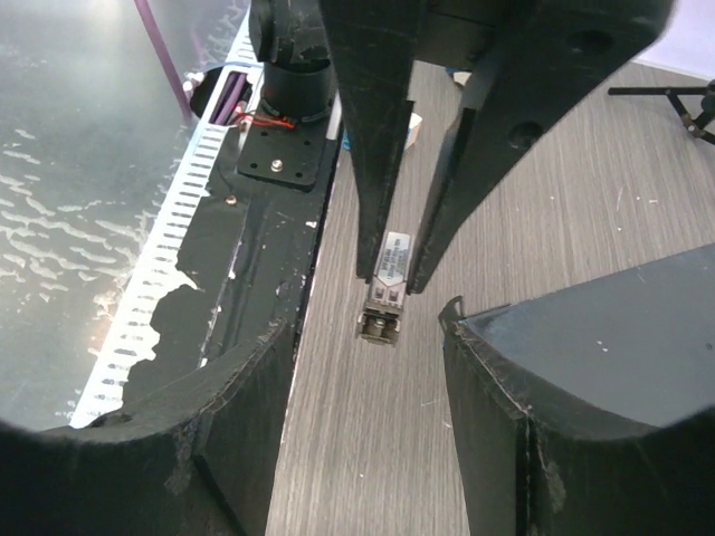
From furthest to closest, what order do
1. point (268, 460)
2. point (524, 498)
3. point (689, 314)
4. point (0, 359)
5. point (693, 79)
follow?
point (693, 79)
point (689, 314)
point (0, 359)
point (268, 460)
point (524, 498)

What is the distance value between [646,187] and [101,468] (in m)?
0.578

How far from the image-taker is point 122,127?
43.9 centimetres

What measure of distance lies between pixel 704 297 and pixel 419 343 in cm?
24.1

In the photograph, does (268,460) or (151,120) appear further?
(151,120)

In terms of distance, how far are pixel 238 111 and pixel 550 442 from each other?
1.534 feet

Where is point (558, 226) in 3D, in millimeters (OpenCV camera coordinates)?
(194, -41, 459)

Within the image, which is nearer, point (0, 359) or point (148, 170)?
point (0, 359)

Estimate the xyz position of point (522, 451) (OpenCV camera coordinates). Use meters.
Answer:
(0.024, 0.027, 0.070)

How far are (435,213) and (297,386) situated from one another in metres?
0.236

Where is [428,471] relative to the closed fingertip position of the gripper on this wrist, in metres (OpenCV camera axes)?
(0.046, 0.120, 0.179)

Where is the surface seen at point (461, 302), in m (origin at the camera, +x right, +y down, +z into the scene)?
(0.087, 0.028, 0.398)

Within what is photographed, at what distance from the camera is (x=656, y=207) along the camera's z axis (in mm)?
492

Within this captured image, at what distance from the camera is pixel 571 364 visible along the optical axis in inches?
13.26

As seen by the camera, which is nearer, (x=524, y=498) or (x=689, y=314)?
(x=524, y=498)

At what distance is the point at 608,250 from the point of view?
17.82 inches

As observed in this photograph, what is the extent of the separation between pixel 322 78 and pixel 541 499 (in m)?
0.424

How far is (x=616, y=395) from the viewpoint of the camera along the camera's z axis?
32.9cm

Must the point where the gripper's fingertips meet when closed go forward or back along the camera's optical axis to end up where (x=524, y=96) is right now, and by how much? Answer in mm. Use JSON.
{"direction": "back", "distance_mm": 48}

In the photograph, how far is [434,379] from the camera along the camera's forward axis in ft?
1.191

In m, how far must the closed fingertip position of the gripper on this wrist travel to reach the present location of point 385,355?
0.223

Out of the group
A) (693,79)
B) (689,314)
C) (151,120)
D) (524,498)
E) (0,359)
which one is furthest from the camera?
(693,79)

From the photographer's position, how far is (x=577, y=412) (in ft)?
0.250

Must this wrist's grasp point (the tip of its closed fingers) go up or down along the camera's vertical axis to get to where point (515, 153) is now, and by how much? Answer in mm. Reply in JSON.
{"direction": "up", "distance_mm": 48}

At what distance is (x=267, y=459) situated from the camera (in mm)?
115

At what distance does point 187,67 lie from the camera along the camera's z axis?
0.491 metres

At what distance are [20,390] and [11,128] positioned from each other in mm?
235
